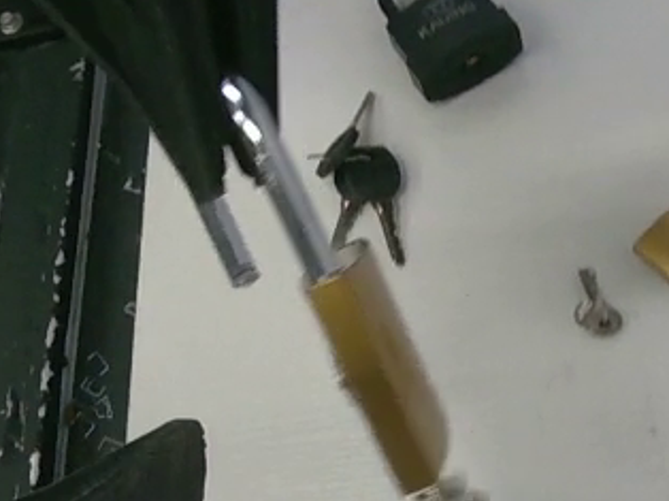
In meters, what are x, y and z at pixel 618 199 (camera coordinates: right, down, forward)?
(0.132, -0.024, 0.380)

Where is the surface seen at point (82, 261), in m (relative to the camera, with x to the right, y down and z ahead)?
(-0.134, 0.007, 0.472)

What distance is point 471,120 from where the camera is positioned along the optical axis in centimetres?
42.5

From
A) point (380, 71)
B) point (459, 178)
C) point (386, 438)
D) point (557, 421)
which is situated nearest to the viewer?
point (386, 438)

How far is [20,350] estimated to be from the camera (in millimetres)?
439

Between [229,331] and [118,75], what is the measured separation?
23.0 cm

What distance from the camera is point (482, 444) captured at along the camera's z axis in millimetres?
344

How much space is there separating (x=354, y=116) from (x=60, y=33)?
0.204 meters

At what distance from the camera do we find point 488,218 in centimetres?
39.5

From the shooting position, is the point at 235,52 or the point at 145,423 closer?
the point at 235,52

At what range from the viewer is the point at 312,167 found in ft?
1.444

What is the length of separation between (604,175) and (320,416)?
0.569 ft

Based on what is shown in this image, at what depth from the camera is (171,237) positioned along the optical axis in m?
0.445

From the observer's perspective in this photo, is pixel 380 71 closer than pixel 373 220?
No

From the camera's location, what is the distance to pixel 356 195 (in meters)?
0.410

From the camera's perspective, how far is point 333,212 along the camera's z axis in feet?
1.389

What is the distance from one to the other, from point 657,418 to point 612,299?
5.8 centimetres

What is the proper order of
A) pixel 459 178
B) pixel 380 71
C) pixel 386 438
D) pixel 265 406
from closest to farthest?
pixel 386 438, pixel 265 406, pixel 459 178, pixel 380 71

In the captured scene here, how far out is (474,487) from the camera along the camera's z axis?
1.106ft

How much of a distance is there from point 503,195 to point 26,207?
10.25 inches

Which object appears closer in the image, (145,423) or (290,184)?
(290,184)

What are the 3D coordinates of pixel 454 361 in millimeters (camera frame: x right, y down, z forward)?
(54, 49, 366)

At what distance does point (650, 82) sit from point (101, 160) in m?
0.306
